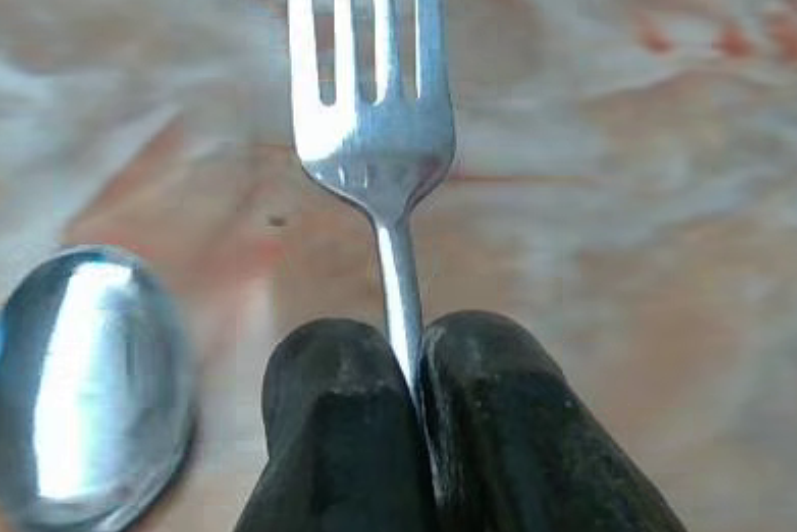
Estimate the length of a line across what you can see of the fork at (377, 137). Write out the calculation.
True span: about 2.6 cm
Opposite edges: (295, 142), (452, 134)
Span in the image = sqrt((452 - 295)^2 + (142 - 134)^2) = 157 px
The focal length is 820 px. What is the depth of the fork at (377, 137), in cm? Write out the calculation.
Distance from the camera = focal length * true span / span in the image = 820 * 2.6 / 157 = 13.6 cm
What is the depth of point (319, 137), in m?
0.14
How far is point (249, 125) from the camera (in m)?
0.22
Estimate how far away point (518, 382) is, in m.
0.07
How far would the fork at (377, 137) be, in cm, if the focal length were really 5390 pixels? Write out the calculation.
Distance from the camera = focal length * true span / span in the image = 5390 * 2.6 / 157 = 89.3 cm
